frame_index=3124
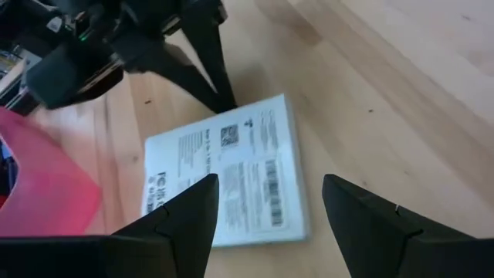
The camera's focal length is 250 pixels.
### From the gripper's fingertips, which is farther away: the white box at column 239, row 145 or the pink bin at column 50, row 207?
The pink bin

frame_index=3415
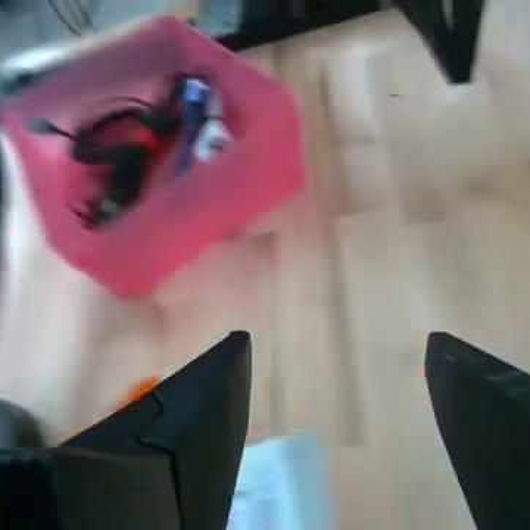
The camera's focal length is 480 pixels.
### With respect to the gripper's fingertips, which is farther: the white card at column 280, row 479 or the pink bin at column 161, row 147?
The pink bin

